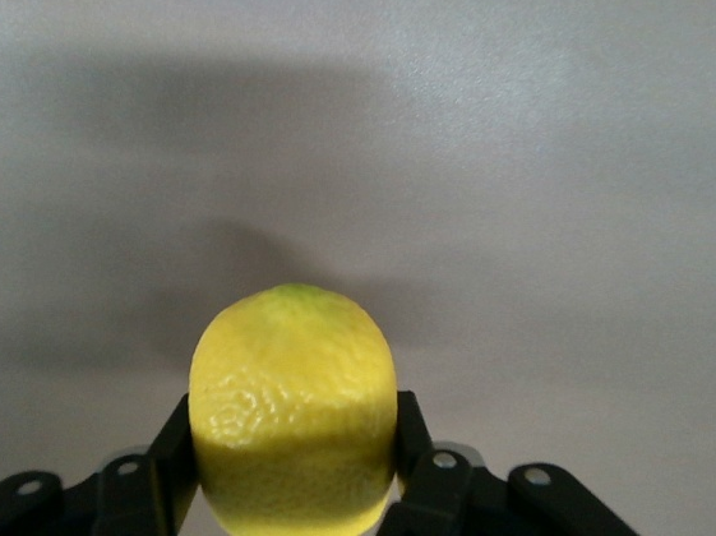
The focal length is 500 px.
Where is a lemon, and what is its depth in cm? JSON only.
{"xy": [294, 407], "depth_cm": 12.1}
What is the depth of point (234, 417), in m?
0.123
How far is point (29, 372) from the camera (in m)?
0.234
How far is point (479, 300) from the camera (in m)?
0.219
